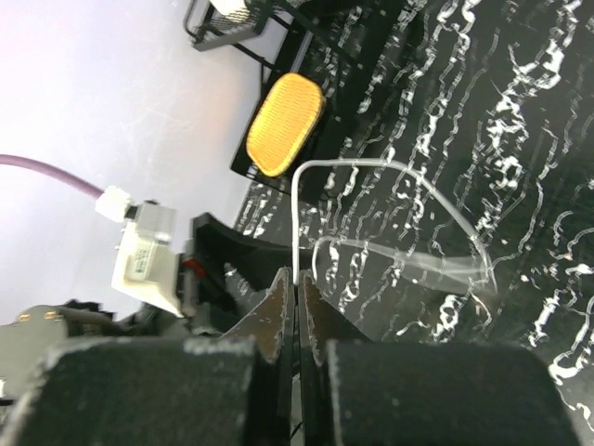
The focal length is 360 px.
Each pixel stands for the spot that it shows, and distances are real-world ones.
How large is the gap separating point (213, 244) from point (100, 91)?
51.8 cm

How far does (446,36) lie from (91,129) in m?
0.643

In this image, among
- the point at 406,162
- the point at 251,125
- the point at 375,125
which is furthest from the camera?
the point at 251,125

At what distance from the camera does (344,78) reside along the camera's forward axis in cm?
61.5

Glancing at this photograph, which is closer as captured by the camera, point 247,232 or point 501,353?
point 501,353

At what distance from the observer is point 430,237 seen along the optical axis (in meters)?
0.510

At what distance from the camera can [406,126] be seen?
0.581m

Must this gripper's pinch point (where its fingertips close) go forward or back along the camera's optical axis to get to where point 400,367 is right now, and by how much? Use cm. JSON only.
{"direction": "back", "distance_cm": 11.5}

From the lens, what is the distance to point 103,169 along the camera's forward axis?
708mm

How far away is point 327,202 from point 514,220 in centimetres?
31.3

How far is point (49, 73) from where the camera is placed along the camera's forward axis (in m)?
0.614

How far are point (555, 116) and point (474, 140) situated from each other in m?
0.094

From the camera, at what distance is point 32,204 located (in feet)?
2.171

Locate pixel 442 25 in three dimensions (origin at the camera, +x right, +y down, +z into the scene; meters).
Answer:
(0.228, -0.324, 0.580)

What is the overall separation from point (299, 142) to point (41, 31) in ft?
1.516

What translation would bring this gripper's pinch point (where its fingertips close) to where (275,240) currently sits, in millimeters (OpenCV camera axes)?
(-50, 7, 595)

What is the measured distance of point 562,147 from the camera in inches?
16.54

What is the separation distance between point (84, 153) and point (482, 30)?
0.709 metres

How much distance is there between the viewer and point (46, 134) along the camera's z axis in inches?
25.15

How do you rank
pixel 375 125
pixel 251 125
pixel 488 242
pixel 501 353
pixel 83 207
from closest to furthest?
pixel 501 353 < pixel 488 242 < pixel 375 125 < pixel 83 207 < pixel 251 125

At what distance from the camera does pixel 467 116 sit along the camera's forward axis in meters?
0.513

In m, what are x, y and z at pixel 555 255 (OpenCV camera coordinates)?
(0.284, 0.032, 0.400)

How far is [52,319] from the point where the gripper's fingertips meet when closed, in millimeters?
186

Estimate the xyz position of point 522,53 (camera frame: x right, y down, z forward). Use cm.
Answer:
(29.6, -23.1, 47.8)

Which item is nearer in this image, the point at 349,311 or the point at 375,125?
the point at 349,311

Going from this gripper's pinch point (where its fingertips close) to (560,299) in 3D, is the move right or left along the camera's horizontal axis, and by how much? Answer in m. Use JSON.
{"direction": "right", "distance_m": 0.282}
